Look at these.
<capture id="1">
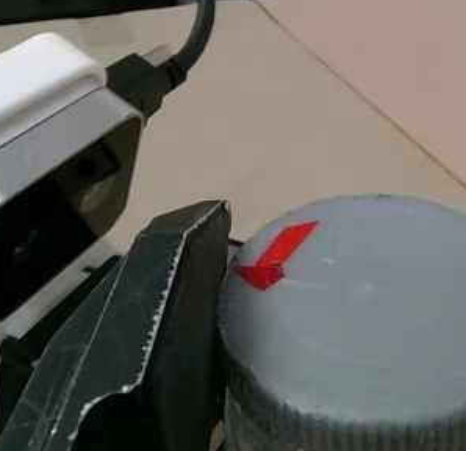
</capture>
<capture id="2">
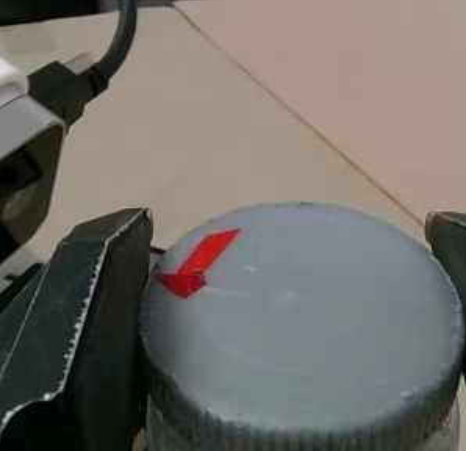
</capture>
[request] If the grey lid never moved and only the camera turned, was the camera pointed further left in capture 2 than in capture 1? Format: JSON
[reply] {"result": "no"}
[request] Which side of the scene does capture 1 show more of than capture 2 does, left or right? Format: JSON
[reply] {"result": "left"}
